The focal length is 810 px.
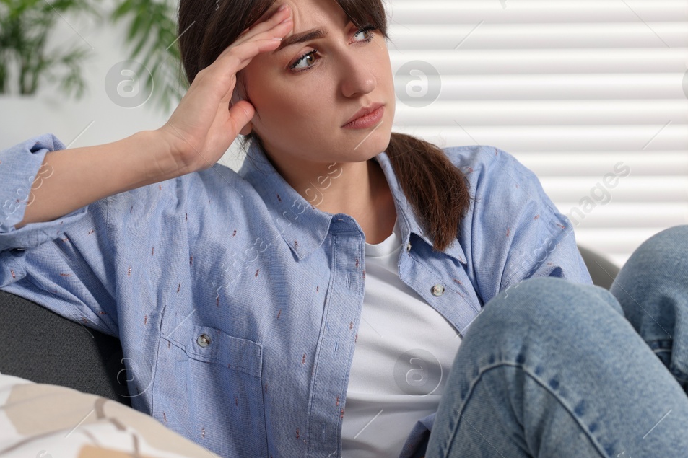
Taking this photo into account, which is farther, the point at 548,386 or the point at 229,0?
the point at 229,0

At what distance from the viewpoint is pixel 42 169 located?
0.88 m

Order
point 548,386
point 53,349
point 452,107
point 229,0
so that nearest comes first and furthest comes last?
1. point 548,386
2. point 53,349
3. point 229,0
4. point 452,107

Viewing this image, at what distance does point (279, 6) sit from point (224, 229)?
28 centimetres

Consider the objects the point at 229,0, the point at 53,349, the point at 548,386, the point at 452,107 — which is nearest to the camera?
the point at 548,386

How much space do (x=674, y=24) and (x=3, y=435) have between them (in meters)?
1.80

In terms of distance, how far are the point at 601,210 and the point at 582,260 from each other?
2.98 ft

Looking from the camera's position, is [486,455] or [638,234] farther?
[638,234]

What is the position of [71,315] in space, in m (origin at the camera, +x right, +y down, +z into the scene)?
(-0.30, 0.10, 0.89)

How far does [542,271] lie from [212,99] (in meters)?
0.44

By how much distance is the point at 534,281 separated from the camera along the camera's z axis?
69 centimetres

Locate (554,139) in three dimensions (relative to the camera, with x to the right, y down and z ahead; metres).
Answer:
(0.47, -0.20, 1.90)

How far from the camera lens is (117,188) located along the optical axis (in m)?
0.88

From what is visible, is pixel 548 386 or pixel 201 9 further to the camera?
pixel 201 9

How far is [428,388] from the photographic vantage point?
941 millimetres

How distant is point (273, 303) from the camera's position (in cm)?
95

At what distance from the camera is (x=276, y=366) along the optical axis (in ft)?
3.01

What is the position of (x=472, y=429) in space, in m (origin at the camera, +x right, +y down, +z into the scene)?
(0.10, 0.16, 0.67)

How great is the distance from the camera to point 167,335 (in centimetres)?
91

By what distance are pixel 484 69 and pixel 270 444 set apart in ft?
3.91

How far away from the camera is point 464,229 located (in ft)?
3.41

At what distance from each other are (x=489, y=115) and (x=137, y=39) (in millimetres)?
816

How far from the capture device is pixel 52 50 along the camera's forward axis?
71.1 inches
